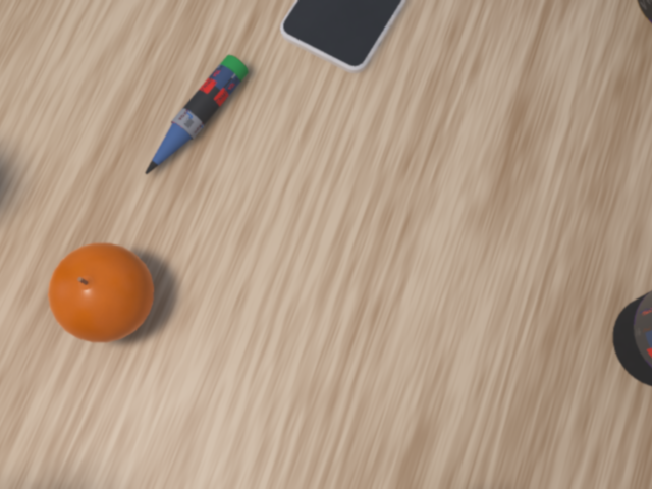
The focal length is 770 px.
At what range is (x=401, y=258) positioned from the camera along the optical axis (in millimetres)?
505

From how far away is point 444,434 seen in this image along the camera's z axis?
18.69 inches

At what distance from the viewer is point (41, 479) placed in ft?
1.57

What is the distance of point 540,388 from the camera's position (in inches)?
18.87

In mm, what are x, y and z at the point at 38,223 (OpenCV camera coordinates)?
(-193, -14, 523)

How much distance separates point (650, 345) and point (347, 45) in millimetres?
283

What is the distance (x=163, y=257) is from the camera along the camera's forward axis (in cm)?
51.3

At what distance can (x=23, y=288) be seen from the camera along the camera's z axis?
20.14 inches

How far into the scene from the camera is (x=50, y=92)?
548 mm

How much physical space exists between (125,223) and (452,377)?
9.42 inches

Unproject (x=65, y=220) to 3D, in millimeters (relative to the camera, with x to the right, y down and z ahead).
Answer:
(-175, -16, 523)

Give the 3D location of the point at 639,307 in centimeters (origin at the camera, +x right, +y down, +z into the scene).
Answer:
(18.6, 3.7, 44.7)

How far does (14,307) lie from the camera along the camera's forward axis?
1.669ft

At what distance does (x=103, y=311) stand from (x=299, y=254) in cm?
13.0

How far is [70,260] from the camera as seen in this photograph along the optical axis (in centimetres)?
46.1

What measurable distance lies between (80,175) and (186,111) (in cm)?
8.6

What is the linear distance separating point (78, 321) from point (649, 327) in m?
0.33
